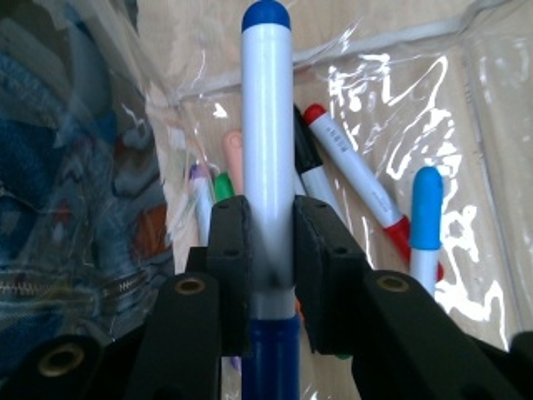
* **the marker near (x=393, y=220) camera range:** 22.3 cm
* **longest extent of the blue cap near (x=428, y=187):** 4.7 cm
